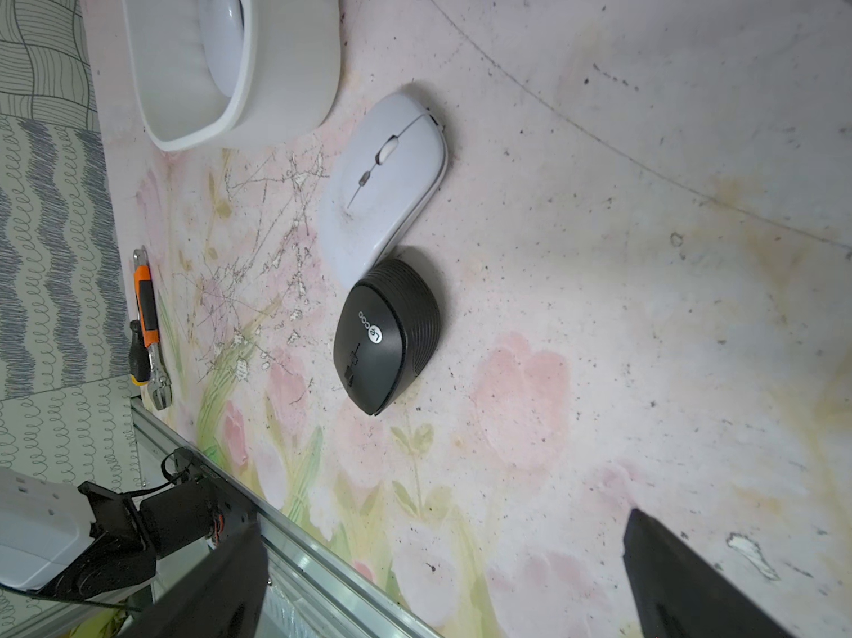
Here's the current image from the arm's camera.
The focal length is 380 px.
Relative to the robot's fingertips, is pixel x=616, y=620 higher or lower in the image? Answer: Lower.
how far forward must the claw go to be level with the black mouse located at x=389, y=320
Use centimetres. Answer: 11.6 cm.
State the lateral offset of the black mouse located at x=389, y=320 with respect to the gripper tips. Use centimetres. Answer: Left by 2.9 cm.
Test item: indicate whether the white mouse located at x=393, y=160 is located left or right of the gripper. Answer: Left.
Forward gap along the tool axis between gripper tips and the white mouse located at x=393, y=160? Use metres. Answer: 0.142 m.
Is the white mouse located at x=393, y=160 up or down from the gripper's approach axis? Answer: Up.
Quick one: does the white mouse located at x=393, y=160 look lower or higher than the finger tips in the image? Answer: Higher.
